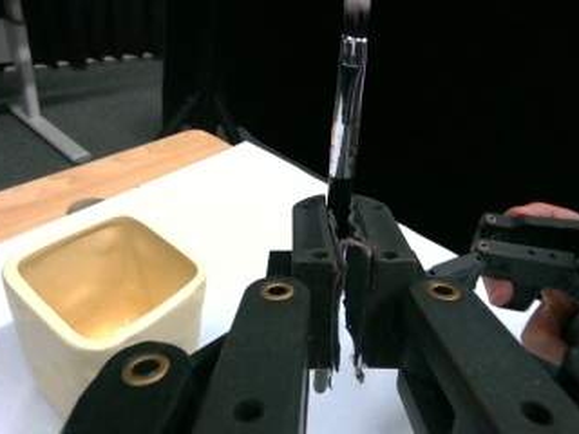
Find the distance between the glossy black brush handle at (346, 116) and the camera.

The depth is 9 cm.

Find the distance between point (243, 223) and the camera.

The depth is 45 cm.

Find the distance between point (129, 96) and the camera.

The depth is 201 cm.

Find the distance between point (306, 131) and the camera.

The depth is 128 cm.

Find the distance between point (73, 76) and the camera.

The depth is 204 cm.

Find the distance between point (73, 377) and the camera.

The depth is 19 cm.

